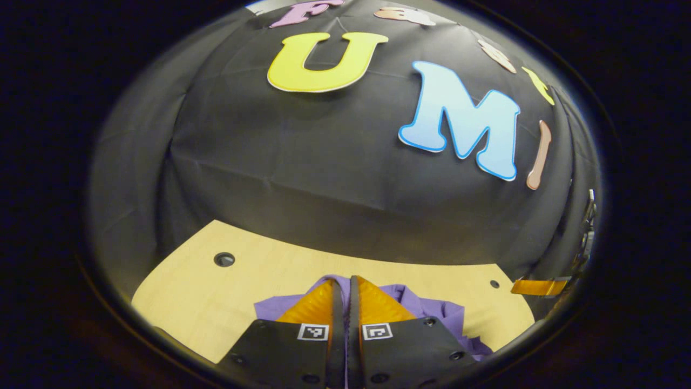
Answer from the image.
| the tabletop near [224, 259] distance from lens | 13.4 in |
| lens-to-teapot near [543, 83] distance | can't see any teapot |
